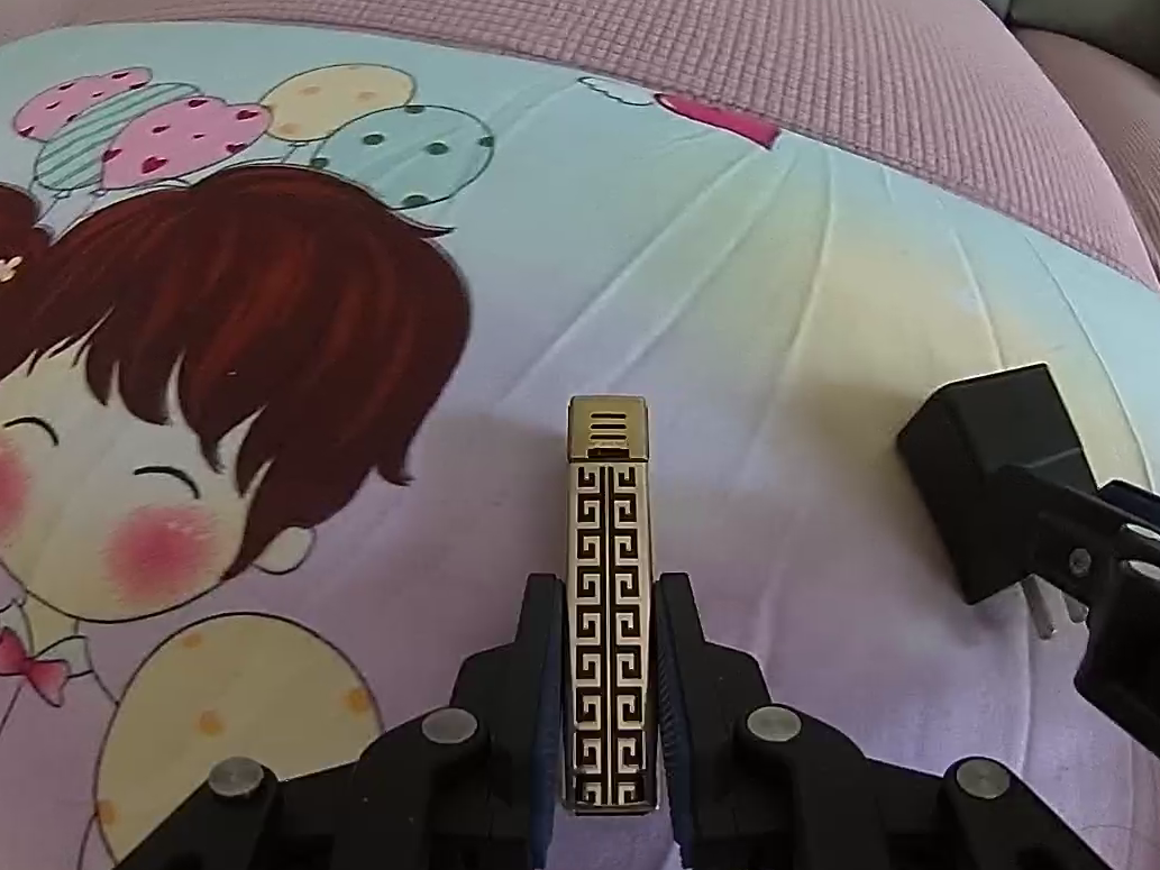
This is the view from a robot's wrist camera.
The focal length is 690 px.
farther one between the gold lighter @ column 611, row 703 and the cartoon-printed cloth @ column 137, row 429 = The cartoon-printed cloth.
